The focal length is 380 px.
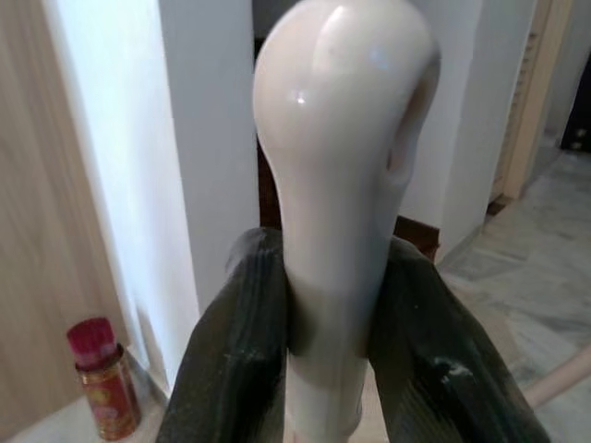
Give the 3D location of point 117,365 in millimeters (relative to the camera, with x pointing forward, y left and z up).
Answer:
(872, 428, -339)

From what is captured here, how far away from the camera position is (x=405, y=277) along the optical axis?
0.069 m

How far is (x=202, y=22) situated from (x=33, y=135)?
54.2cm

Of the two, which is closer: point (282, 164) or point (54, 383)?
point (282, 164)

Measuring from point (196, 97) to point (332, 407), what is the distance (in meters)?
0.511

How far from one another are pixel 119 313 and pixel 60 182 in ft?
1.331

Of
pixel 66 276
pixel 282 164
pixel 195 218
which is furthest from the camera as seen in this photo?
pixel 66 276

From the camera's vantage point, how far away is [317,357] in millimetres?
80

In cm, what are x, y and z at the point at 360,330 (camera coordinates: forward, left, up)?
(7.7, -1.2, -2.3)

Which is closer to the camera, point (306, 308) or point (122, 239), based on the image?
point (306, 308)

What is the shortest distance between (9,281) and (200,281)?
0.521m

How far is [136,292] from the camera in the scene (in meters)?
0.895

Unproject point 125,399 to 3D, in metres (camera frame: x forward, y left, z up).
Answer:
(0.907, 0.427, -0.436)

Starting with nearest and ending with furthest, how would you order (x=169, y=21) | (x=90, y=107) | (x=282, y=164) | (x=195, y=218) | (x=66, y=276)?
1. (x=282, y=164)
2. (x=169, y=21)
3. (x=195, y=218)
4. (x=90, y=107)
5. (x=66, y=276)

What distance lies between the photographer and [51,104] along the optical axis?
808mm

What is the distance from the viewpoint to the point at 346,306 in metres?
0.071

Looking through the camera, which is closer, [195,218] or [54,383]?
[195,218]

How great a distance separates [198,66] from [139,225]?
36.6 cm

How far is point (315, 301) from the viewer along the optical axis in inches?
2.79

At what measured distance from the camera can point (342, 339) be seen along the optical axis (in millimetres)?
76

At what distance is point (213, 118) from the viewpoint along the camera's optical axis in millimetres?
559

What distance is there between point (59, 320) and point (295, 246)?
109.2cm

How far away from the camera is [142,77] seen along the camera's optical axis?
536mm
